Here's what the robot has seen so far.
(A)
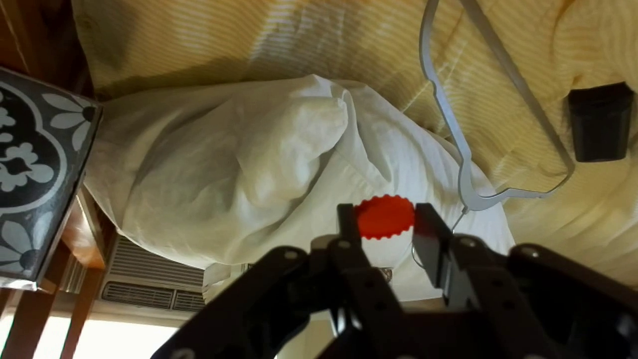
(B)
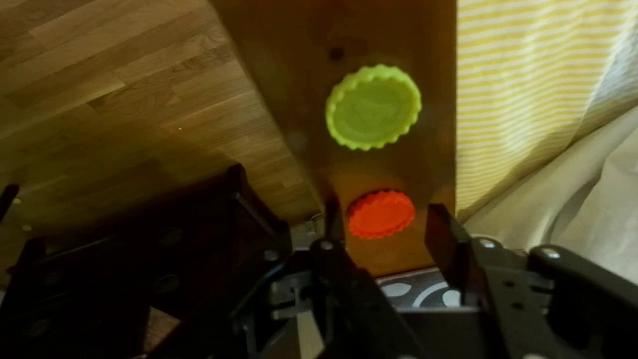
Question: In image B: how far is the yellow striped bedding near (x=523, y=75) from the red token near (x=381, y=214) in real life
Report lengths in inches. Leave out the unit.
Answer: 6.8

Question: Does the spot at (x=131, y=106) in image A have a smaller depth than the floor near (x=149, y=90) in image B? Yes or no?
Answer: Yes.

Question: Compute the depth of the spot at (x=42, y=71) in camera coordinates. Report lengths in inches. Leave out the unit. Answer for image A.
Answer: 10.8

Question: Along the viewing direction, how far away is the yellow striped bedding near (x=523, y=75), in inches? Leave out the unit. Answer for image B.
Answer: 10.2

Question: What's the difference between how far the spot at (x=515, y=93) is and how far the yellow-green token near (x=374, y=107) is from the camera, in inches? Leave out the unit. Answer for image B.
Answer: 5.9

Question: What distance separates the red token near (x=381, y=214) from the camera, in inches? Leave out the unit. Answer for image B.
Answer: 6.7

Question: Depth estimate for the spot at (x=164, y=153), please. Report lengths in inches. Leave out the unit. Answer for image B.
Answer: 48.3

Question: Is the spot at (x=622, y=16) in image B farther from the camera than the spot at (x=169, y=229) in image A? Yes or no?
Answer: No.

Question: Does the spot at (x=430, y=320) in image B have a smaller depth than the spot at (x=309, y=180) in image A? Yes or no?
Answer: Yes.

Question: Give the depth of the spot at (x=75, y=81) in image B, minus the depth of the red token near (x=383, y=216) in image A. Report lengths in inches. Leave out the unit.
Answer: 32.3

